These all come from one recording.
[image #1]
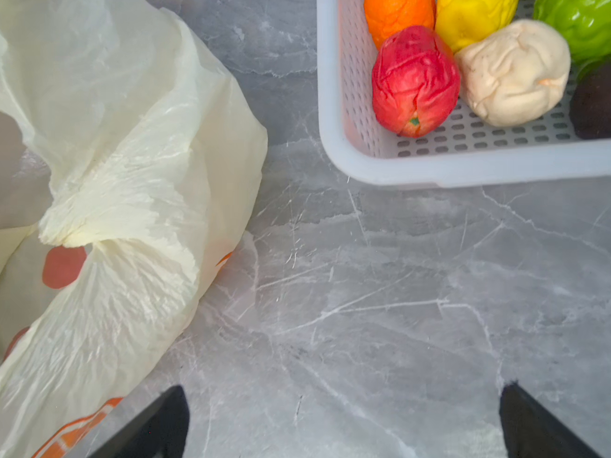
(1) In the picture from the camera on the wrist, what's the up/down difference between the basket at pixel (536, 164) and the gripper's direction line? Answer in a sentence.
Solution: In the gripper frame, the basket at pixel (536, 164)'s up/down displacement from the approach line is 0.043 m up.
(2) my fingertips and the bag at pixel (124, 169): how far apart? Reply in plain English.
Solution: Distance from the fingertips to the bag at pixel (124, 169): 0.161 m.
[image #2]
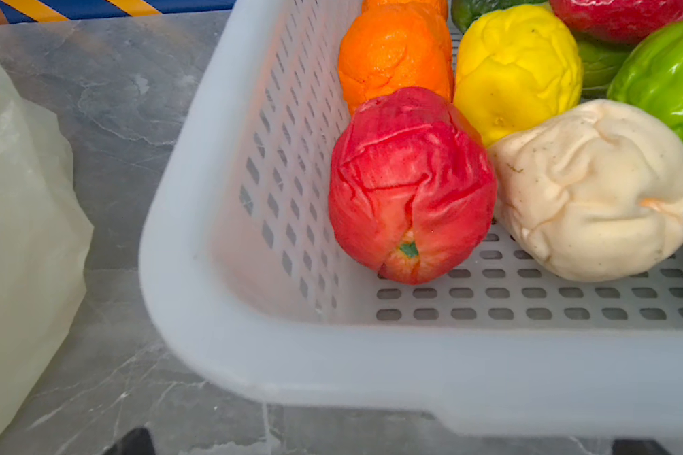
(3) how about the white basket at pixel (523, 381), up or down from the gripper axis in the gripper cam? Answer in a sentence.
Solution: Pointing the TCP at the white basket at pixel (523, 381) means moving it in the image up.
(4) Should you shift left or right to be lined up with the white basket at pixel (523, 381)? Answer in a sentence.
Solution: In the photo, the white basket at pixel (523, 381) is found to the right of the gripper.
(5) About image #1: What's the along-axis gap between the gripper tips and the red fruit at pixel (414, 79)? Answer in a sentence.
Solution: In the gripper's forward direction, the gap from the tips to the red fruit at pixel (414, 79) measures 0.176 m.
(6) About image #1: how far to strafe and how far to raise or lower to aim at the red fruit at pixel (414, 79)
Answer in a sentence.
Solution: To line the gripper up with the red fruit at pixel (414, 79), it should move 0.052 m right and 0.072 m up.
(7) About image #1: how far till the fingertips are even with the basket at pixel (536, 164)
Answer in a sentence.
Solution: Along the gripper's pointing direction, the basket at pixel (536, 164) lies ahead of the fingertips by 0.085 m.
